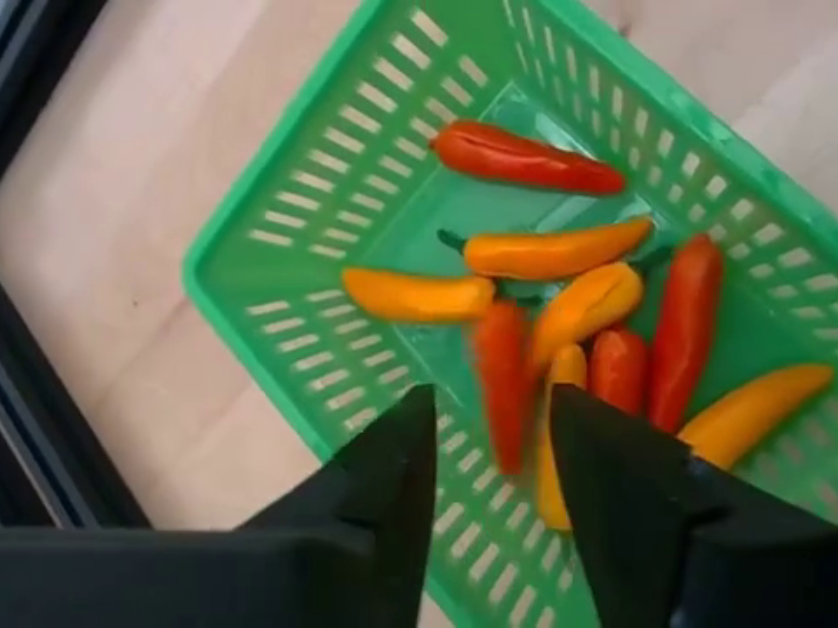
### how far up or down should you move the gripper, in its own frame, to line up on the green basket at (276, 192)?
The gripper's vertical error to the green basket at (276, 192), expressed in its own frame, is 1.4 inches up.

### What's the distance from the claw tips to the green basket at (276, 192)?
Distance from the claw tips to the green basket at (276, 192) is estimated at 3.2 inches.

